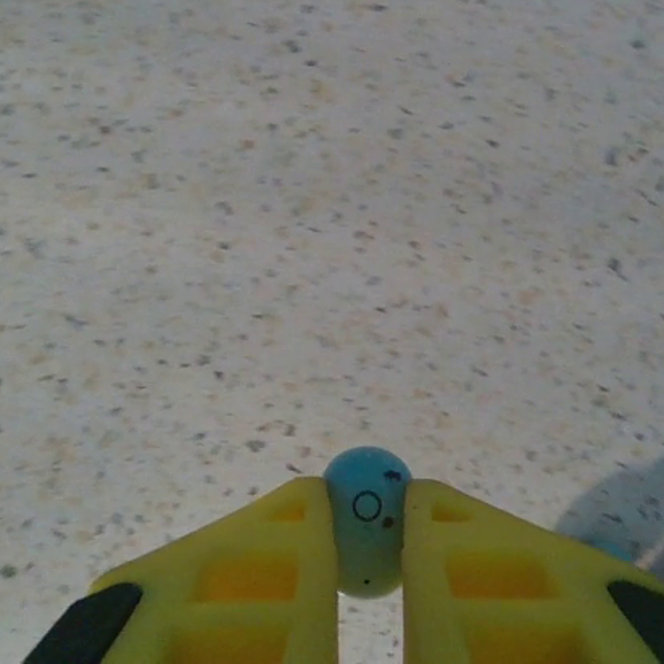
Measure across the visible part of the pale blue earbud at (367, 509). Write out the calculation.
Real span ~ 2.1 cm
Edge pixels: (367, 447), (367, 597)
Apparent span = 597 - 447 = 150 px
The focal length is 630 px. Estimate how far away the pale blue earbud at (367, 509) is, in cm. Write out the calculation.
Distance = focal length * real span / apparent span = 630 * 2.1 / 150 = 8.8 cm
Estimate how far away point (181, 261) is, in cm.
17.4
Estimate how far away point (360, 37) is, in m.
0.185
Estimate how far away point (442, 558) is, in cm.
6.9
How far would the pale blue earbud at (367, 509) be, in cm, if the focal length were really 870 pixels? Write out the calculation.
Distance = focal length * real span / apparent span = 870 * 2.1 / 150 = 12.2 cm
